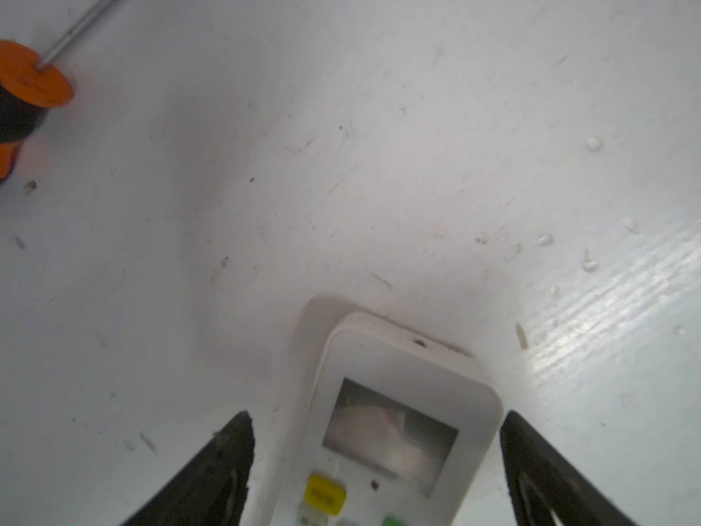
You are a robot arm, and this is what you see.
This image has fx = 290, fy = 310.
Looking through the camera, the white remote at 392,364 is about 3.4 in away.
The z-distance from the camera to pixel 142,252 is 4.7 in.
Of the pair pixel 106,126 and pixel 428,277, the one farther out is pixel 106,126.
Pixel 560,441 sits 3.6 in from the camera.
